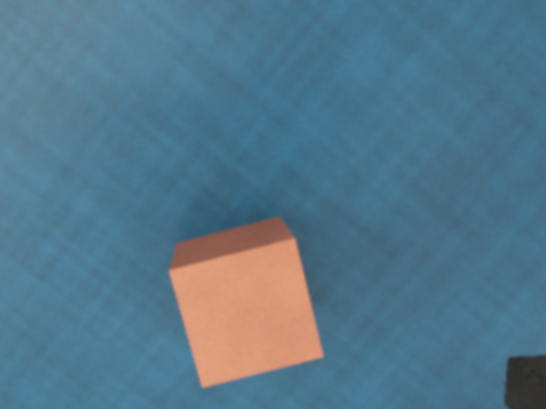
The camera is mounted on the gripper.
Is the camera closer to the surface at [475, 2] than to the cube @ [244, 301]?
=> No
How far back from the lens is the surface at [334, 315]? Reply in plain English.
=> The z-distance from the camera to the surface at [334, 315] is 0.206 m.
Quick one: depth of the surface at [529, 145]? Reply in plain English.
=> The distance from the camera to the surface at [529, 145] is 0.204 m.
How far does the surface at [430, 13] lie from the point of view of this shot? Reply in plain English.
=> From where the picture was taken, the surface at [430, 13] is about 0.194 m away.
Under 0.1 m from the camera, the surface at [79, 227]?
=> No
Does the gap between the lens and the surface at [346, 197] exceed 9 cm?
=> Yes
